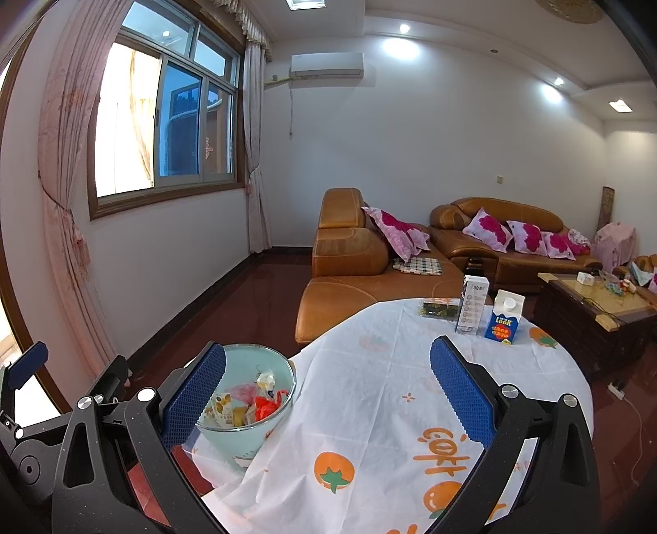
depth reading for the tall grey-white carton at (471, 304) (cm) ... 48.7
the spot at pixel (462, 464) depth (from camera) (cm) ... 21.3
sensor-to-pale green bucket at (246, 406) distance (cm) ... 47.4
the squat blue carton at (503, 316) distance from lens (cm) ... 45.2
